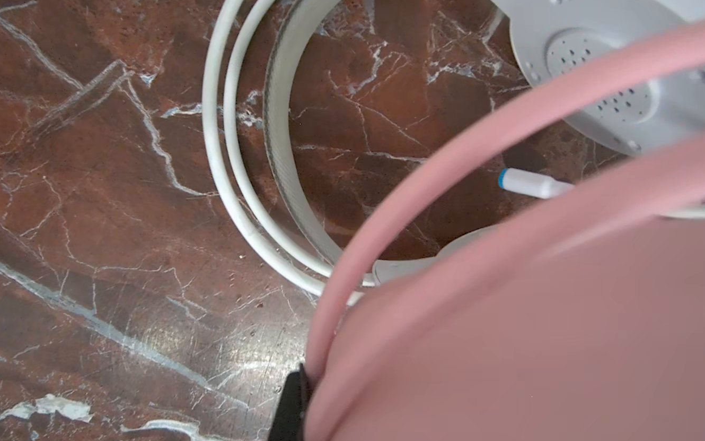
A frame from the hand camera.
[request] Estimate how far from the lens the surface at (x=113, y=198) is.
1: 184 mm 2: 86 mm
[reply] 1
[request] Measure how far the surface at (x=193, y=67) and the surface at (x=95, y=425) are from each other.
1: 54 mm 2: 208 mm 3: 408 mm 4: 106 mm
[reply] 2
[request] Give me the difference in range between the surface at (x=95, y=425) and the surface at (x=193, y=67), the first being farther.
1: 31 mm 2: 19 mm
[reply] 1
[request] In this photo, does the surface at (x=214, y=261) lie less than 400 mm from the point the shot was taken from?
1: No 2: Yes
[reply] 2
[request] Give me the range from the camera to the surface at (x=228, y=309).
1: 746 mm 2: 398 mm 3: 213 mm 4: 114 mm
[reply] 3
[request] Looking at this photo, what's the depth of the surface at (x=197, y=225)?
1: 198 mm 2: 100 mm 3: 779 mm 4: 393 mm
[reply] 1
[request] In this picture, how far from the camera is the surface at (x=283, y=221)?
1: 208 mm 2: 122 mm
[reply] 1
